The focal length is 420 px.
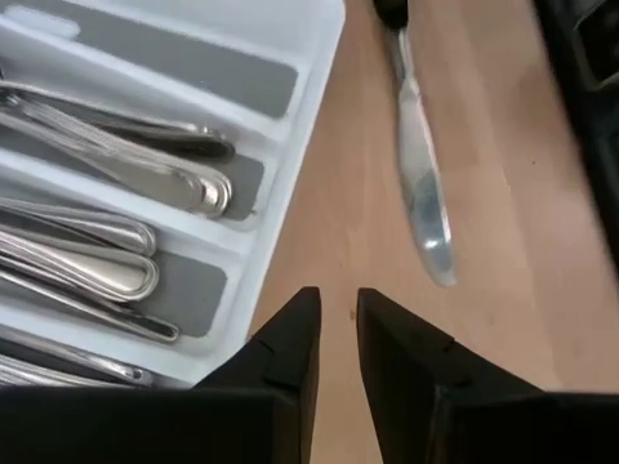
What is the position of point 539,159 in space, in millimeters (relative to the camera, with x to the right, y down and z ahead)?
(130, -41, 243)

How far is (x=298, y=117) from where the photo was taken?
19.6 cm

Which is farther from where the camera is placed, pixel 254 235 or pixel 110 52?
pixel 110 52

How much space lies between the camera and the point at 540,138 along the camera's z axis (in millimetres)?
246

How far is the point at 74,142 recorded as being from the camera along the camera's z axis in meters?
0.191

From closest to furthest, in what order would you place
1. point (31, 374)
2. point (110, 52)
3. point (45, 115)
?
1. point (31, 374)
2. point (45, 115)
3. point (110, 52)

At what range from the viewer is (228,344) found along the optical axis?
17.7cm

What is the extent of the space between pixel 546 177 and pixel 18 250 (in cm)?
27.2

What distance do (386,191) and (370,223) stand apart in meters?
0.020

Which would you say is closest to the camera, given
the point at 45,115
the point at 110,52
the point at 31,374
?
the point at 31,374

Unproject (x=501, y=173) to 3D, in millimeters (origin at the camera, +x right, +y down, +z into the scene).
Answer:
(106, -32, 237)

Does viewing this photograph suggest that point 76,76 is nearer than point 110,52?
Yes

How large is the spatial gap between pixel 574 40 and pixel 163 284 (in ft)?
0.869

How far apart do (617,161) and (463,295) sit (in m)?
0.121

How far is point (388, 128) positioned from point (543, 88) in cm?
10.1

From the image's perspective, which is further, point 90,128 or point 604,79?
point 604,79

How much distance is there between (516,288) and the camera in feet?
0.725

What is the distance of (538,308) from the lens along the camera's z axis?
0.220 meters

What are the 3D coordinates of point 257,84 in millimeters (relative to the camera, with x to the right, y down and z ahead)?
(-29, -81, 228)

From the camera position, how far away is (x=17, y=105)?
191mm

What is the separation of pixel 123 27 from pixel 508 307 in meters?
0.258

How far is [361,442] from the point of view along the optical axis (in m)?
0.192

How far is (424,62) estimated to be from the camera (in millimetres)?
250
